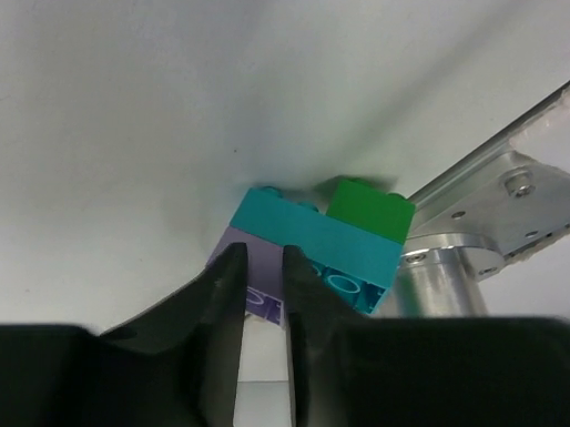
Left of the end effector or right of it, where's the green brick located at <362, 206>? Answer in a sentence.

To center on the green brick located at <362, 206>, the arm must translate right.

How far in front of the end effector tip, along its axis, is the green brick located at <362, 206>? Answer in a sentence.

The axial distance from the jaws to the green brick located at <362, 206> is 0.9 inches.

